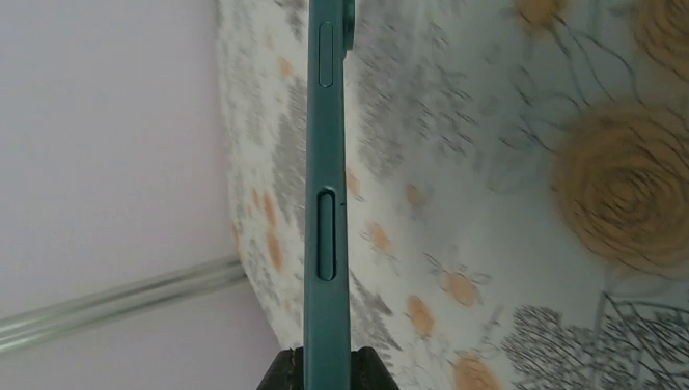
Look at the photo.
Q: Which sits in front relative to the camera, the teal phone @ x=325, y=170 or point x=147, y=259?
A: The teal phone @ x=325, y=170 is closest.
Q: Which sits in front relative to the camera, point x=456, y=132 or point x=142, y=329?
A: Point x=456, y=132 is closest.
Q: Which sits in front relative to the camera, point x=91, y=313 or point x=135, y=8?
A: Point x=135, y=8 is closest.
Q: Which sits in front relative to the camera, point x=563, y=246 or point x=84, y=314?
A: Point x=563, y=246 is closest.
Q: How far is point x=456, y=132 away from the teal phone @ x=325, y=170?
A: ~8.2 cm
